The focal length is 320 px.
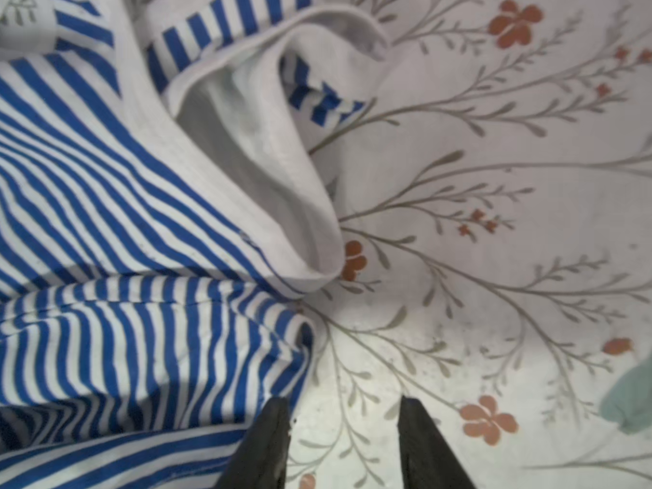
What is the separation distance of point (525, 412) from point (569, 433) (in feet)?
0.051

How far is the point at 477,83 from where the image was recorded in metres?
0.101

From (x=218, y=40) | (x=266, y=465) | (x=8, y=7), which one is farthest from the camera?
(x=8, y=7)

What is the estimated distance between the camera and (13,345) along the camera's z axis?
0.141m

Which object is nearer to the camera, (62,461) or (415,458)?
(415,458)

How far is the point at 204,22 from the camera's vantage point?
4.19 inches

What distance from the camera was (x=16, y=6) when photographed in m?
0.127

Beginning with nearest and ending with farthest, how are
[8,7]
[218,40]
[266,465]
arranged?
[266,465]
[218,40]
[8,7]

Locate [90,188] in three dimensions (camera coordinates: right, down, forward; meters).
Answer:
(-0.087, -0.020, 0.125)

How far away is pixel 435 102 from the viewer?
0.346 ft

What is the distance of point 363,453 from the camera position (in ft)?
0.439

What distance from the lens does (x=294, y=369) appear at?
0.127 meters

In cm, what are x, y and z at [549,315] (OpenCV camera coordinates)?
(7.7, 2.3, 10.7)

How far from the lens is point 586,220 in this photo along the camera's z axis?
99mm

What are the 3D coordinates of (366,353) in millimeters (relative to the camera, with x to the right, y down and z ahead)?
(16, 39, 127)

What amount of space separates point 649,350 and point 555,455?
0.154 ft

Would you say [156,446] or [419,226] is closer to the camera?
[419,226]

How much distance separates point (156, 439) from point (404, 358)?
0.104 m

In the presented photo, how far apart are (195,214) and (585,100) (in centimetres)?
13.5

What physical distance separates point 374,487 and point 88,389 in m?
0.126

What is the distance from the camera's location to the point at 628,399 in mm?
105

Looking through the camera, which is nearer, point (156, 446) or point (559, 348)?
point (559, 348)
